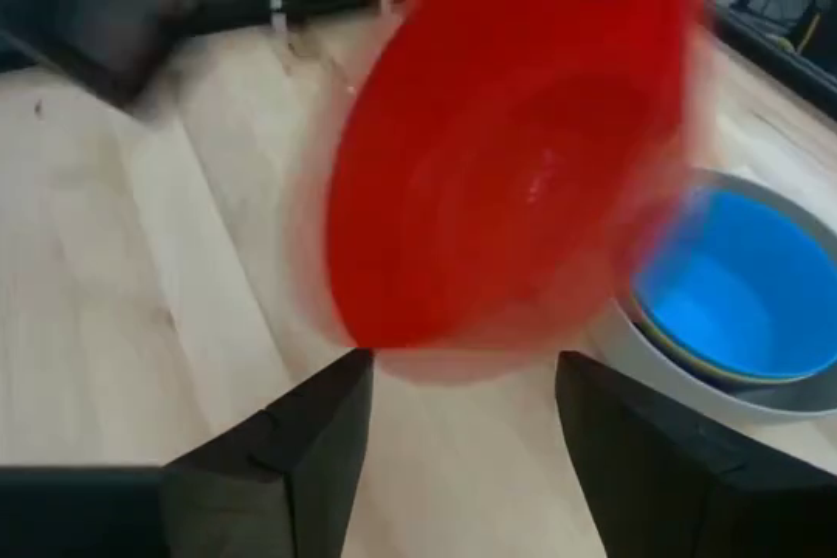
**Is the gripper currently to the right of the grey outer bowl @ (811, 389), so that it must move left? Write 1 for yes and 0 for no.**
0

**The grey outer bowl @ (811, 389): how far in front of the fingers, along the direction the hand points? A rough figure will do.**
11 cm

